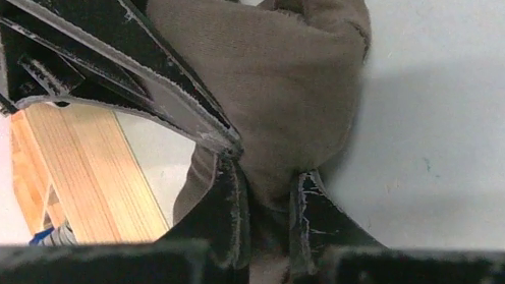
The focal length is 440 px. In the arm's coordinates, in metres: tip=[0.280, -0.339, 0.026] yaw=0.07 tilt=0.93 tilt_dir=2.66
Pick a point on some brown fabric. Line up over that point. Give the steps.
Brown fabric: pixel (273, 54)
Spot straight below the gripper: (308, 149)
Error right in the image ~ 0.014 m (as if seen from straight overhead; perspective puts the point's pixel left of the landing spot)
Error up in the image ~ 0.046 m
Image right, in the arm's axes = (cos(yaw), sin(yaw)) = (cos(0.07), sin(0.07)) = (0.998, 0.070)
Image up, in the arm's axes = (-sin(yaw), cos(yaw)) = (-0.070, 0.998)
Move = error right * image right + error up * image up = 0.014 * (0.998, 0.070) + 0.046 * (-0.070, 0.998) = (0.011, 0.047) m
Target = tip + move = (0.280, -0.339) + (0.011, 0.047) = (0.291, -0.292) m
Length of the move = sqrt(0.011**2 + 0.047**2) = 0.048 m
Lined up before moving (within 0.02 m)? 0.048 >= 0.02, so no
